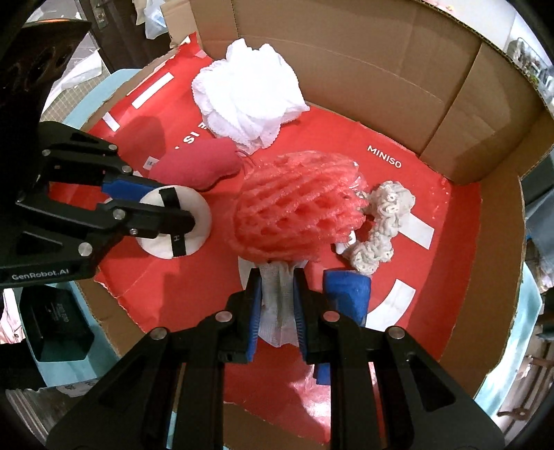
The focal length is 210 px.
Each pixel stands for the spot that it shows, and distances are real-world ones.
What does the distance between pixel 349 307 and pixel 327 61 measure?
193mm

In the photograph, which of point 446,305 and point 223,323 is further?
point 446,305

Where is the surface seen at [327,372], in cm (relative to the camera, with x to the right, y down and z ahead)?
(3.2, 9.2, 10.3)

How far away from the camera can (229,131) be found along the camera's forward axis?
15.7cm

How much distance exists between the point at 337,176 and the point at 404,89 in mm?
114

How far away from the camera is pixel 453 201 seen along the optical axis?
14.7 cm

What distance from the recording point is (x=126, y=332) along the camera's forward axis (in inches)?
4.06

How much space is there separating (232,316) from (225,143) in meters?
0.12

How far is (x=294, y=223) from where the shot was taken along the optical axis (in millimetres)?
97

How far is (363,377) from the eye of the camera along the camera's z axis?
0.05 metres

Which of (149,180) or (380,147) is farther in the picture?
(380,147)

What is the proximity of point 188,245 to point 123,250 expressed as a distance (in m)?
0.07

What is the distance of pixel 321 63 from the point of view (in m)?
0.15

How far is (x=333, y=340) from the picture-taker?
68 mm

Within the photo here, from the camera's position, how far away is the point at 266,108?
0.480ft

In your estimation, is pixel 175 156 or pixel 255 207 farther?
pixel 175 156

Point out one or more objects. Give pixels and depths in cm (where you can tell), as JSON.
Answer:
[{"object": "blue roll", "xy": [346, 294], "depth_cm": 11.7}, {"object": "black case", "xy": [55, 322]}, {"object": "teal mat", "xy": [519, 346]}, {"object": "beige knitted scrunchie", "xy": [381, 222], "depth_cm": 10.9}, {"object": "white mesh cloth", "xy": [277, 305]}]

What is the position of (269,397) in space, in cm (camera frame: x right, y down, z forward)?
(-0.4, 11.8, 10.6)
